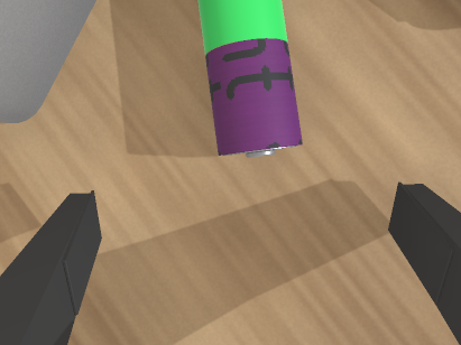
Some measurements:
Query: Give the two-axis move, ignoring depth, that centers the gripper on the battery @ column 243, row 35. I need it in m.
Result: Left: 0.001 m, up: 0.041 m
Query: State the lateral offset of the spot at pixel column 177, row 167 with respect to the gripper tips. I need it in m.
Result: Left: 0.018 m
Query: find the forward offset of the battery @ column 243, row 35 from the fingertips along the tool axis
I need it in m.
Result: 0.012 m
